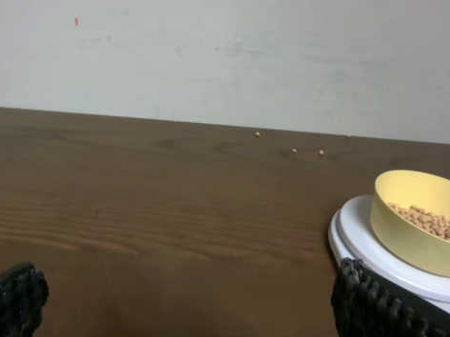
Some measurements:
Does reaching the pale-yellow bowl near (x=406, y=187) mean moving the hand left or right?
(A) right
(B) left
(A) right
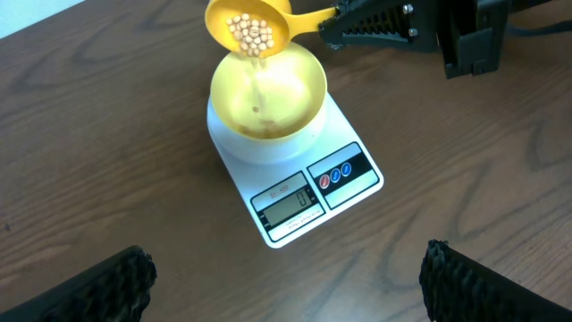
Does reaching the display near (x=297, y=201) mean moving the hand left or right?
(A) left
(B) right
(B) right
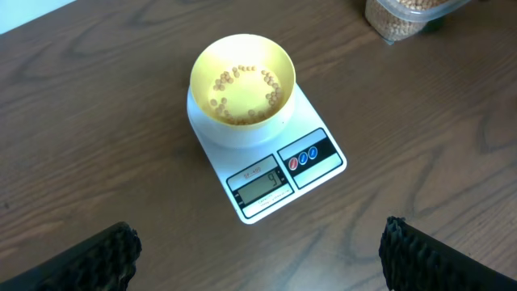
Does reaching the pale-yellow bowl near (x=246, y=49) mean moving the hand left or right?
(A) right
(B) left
(B) left
